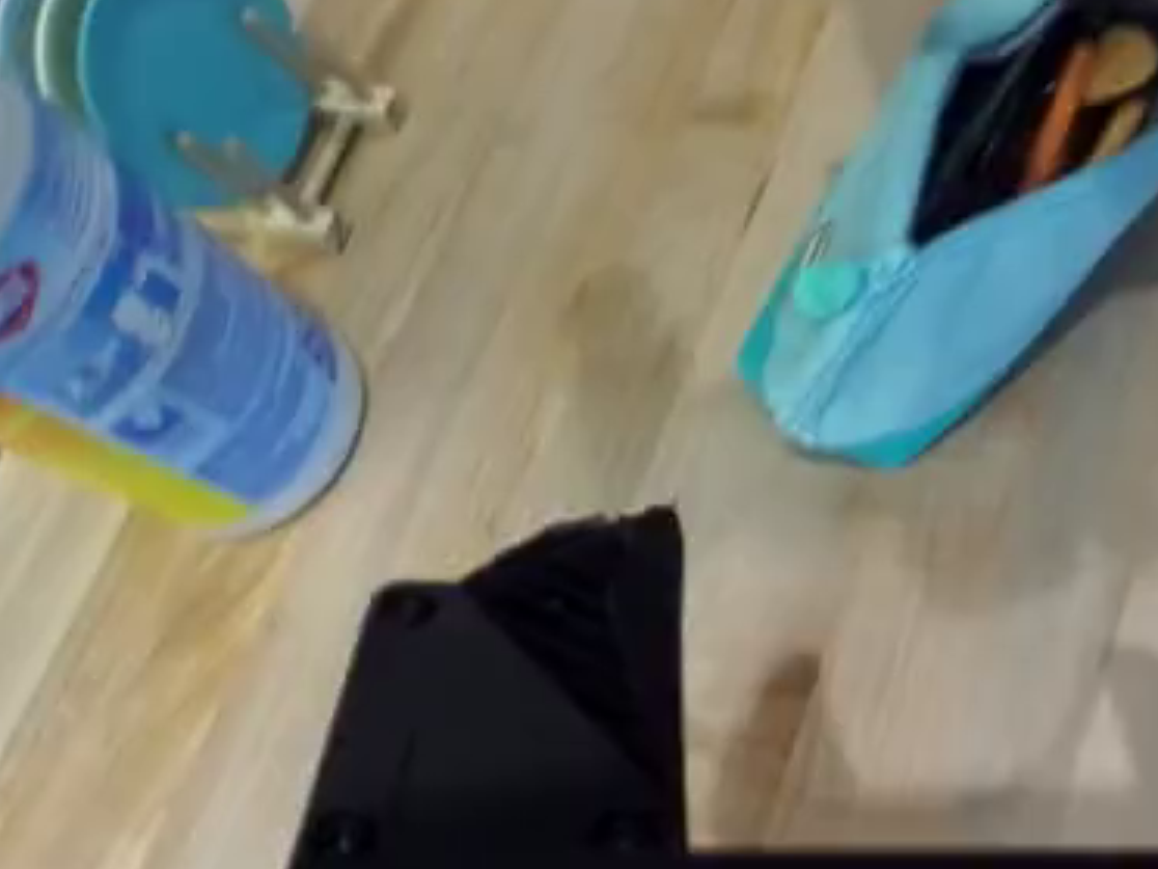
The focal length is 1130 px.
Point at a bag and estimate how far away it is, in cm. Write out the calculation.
Location: (904, 319)
Edges: (911, 60), (1116, 238)
Apparent size = sqrt((1116 - 911)^2 + (238 - 60)^2) = 271 px
Physical size: about 9.0 cm
Depth = focal length * physical size / apparent size = 1130 * 9.0 / 271 = 37.5 cm
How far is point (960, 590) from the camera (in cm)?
40.3
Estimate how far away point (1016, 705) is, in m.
0.39
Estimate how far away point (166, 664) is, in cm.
47.8
